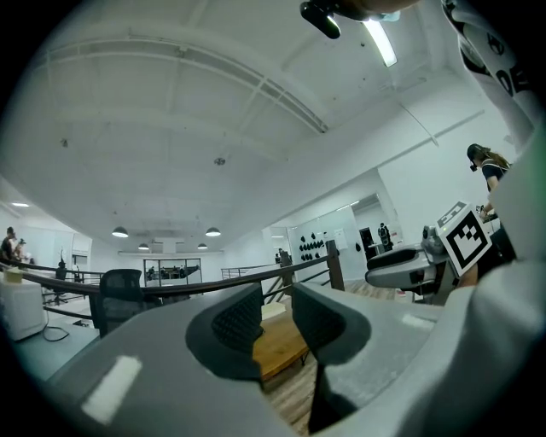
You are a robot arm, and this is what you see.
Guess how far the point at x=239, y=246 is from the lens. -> 5.47 metres from the camera.
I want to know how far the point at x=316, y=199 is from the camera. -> Close to 2.59 metres.
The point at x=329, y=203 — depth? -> Depth: 4.17 metres.
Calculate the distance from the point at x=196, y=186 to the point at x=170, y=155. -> 1.19 metres
